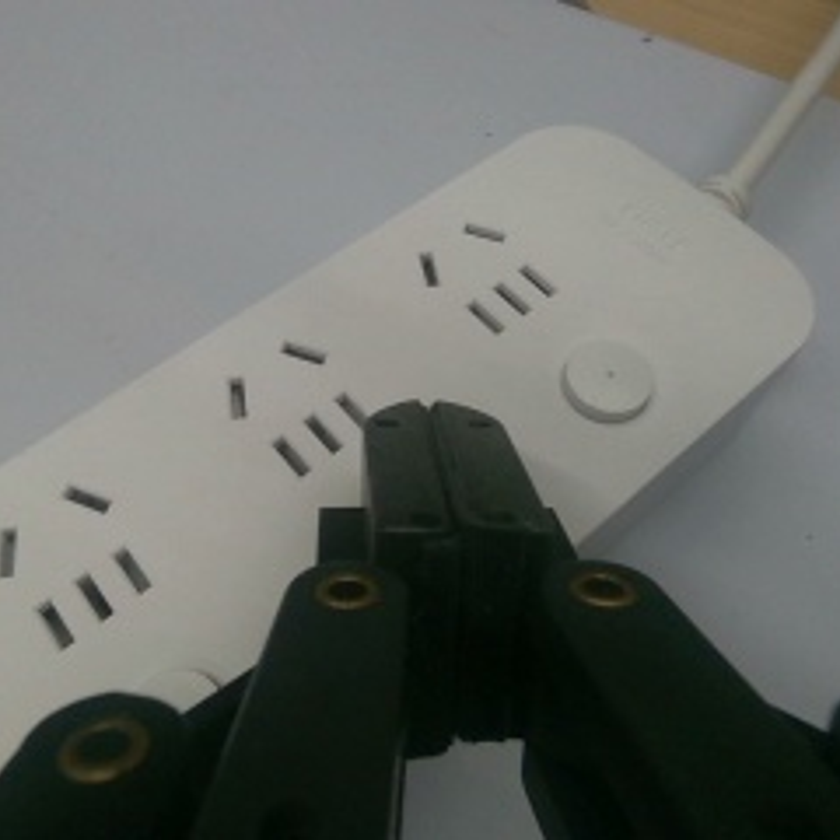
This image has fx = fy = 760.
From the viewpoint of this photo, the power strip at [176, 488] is 11.8cm away.
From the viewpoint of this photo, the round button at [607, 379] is 12.4cm away.
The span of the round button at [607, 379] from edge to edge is 1.4cm.
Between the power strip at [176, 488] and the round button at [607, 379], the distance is 7.1cm.
